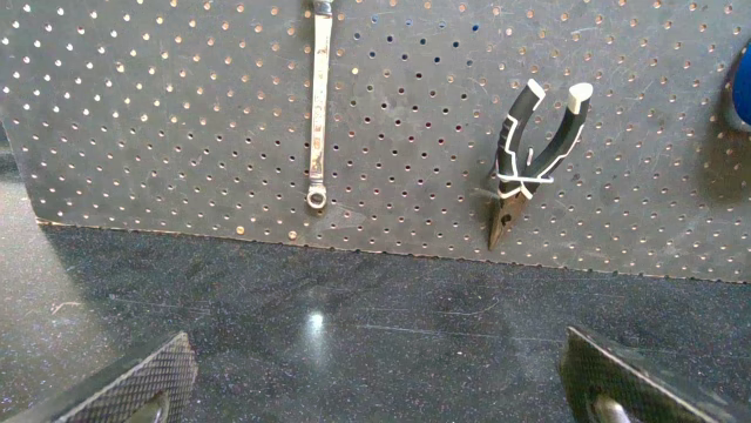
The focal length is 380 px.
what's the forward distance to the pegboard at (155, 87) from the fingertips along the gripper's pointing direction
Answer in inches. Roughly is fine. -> Something like 10in.
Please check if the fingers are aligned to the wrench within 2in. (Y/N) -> N
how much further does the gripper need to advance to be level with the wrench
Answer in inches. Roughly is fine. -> Something like 10in.
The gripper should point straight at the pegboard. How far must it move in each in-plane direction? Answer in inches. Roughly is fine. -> Go 8in to the left and 1in up.
